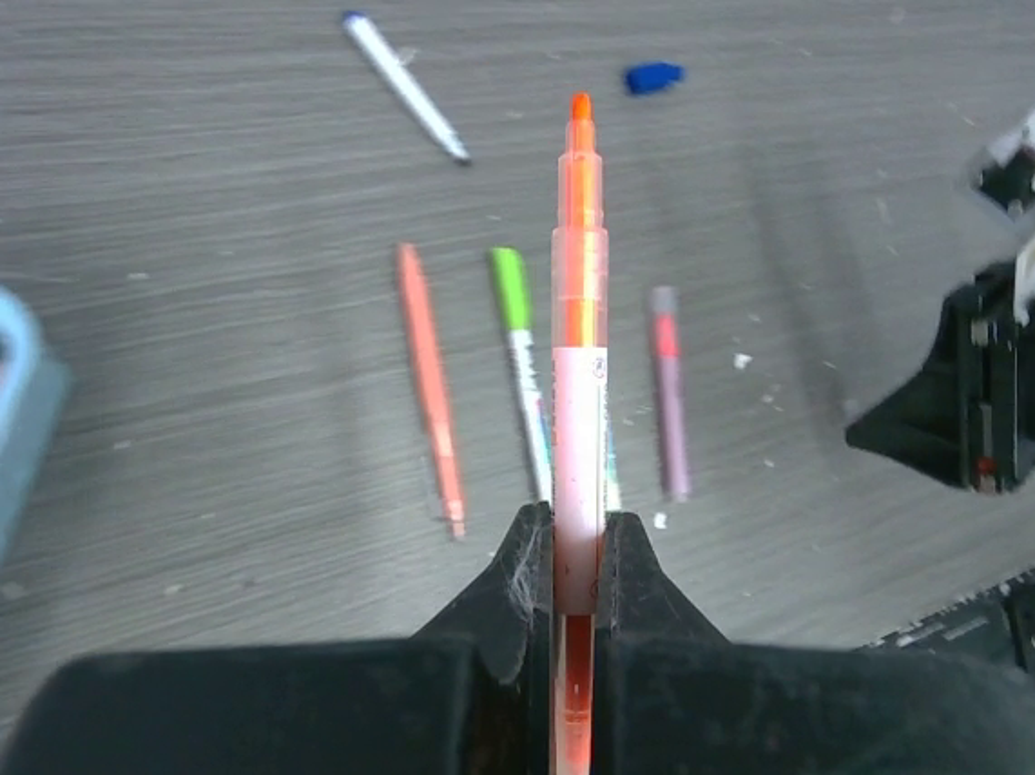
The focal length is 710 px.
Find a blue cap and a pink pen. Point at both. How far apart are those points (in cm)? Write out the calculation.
Blue cap: pixel (653, 76), depth ≈ 38.8 cm
Pink pen: pixel (669, 388), depth ≈ 38.8 cm
Difference across the image ≈ 17.2 cm
Depth difference = 38.8 − 38.8 = 0.0 cm
Straight-line distance = √(difference across the image² + depth difference²) = √(17.2² + 0.0²) = 17.2 cm
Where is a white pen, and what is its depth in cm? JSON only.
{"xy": [403, 82], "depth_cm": 34.1}
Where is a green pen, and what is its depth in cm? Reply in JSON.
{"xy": [522, 363], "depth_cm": 35.8}
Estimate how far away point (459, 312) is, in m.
0.355
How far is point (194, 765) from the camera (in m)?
0.032
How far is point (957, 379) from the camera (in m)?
0.329
